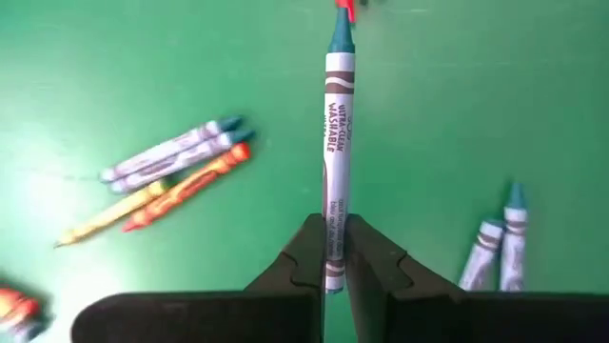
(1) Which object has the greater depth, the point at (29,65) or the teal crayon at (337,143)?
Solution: the point at (29,65)
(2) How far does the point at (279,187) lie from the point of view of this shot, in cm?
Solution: 16.2cm
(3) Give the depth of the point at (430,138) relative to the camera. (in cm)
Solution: 14.5cm
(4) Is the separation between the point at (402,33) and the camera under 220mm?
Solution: yes
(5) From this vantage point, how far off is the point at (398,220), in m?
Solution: 0.152m
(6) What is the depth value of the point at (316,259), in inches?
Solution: 2.8in
